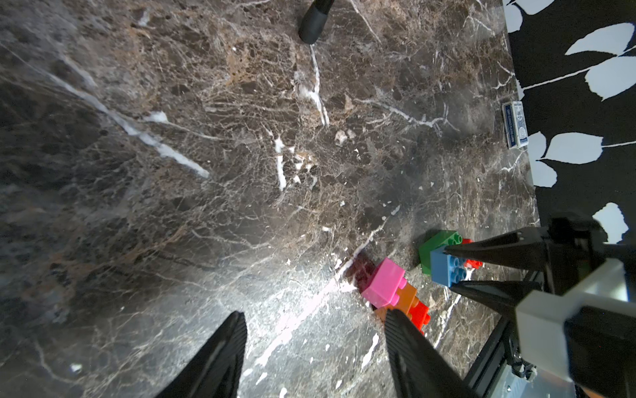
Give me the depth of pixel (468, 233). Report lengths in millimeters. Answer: about 346 mm
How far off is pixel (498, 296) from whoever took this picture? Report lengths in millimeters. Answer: about 202 mm
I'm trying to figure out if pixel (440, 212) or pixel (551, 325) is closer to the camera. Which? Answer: pixel (551, 325)
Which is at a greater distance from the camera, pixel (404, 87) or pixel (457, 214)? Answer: pixel (457, 214)
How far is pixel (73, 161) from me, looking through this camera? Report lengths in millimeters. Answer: about 112 mm
